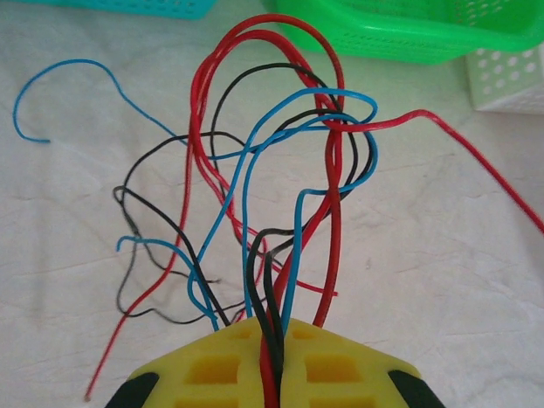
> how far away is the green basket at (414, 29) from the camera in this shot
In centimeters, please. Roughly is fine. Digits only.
24
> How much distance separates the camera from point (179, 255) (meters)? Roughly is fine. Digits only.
0.26
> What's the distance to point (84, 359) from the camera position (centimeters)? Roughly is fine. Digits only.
24
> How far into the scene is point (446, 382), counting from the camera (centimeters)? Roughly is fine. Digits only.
33
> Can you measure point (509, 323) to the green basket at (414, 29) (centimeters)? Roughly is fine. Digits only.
32
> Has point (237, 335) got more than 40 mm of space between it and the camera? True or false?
True
